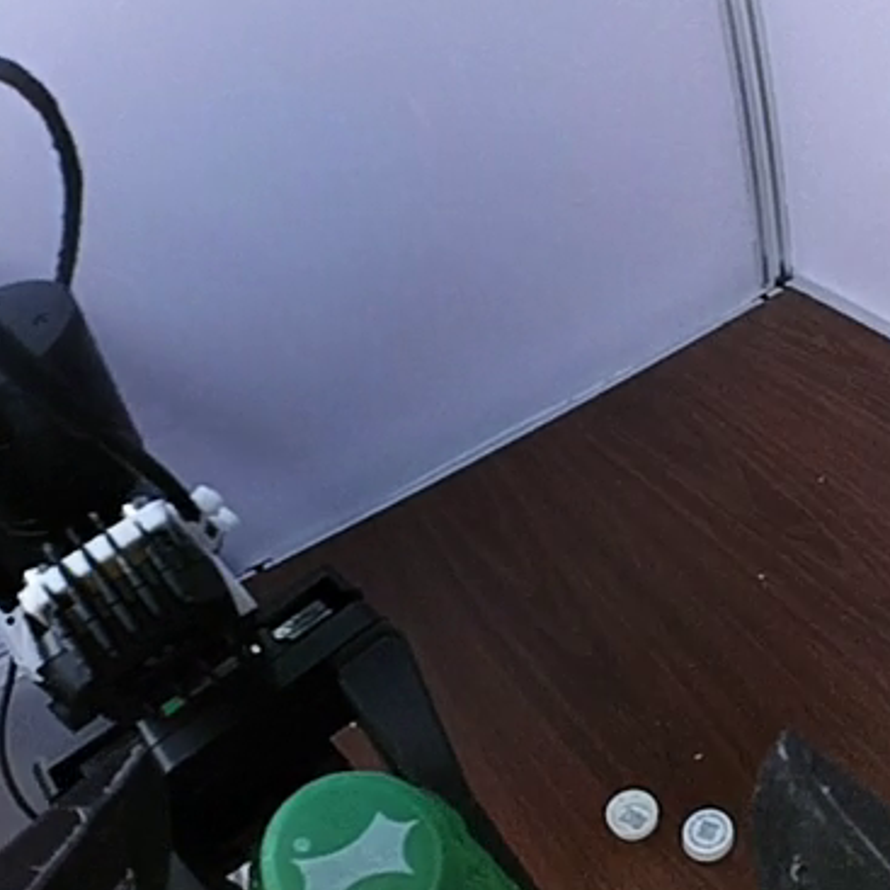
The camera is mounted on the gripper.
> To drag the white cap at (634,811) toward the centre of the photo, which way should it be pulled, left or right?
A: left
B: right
A
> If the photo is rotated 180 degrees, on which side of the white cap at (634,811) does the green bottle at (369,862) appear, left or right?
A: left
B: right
B
